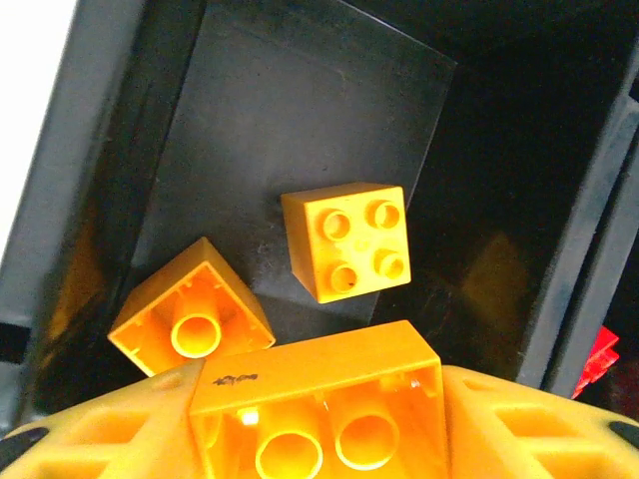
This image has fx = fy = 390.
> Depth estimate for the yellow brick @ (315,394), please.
Around 2.8 in.
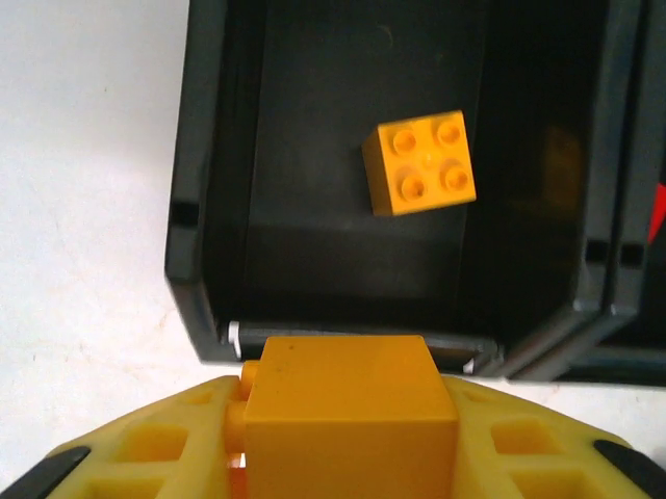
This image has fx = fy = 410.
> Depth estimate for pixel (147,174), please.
Around 7.0 in.
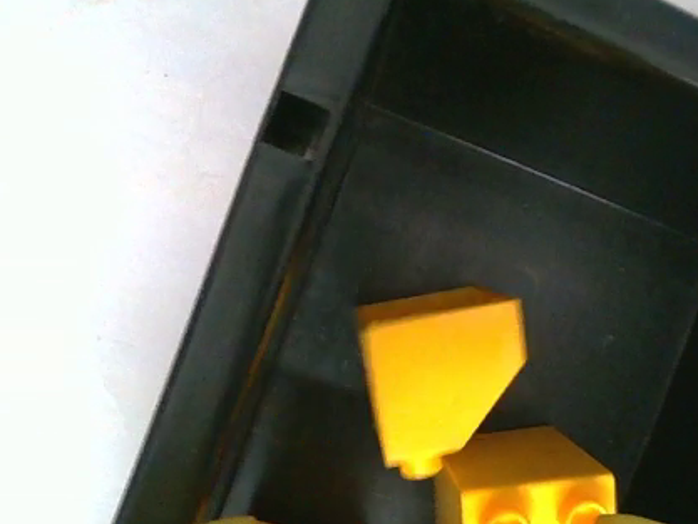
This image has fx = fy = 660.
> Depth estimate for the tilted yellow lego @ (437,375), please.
Around 5.2 in.
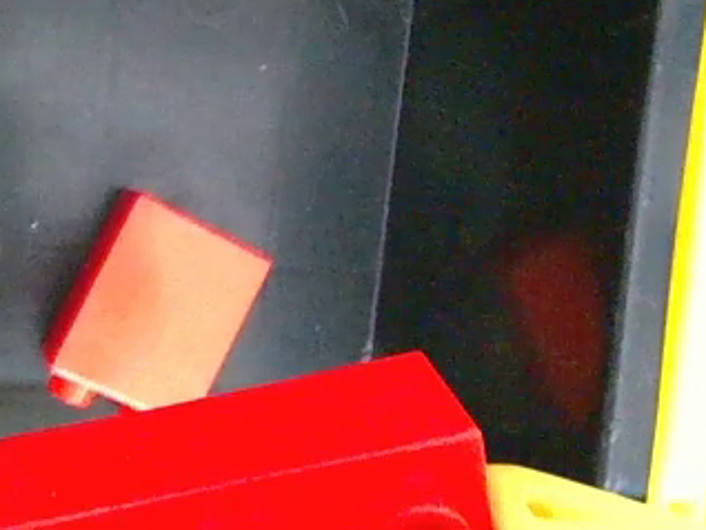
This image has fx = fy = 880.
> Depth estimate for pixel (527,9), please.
Around 6.5 in.
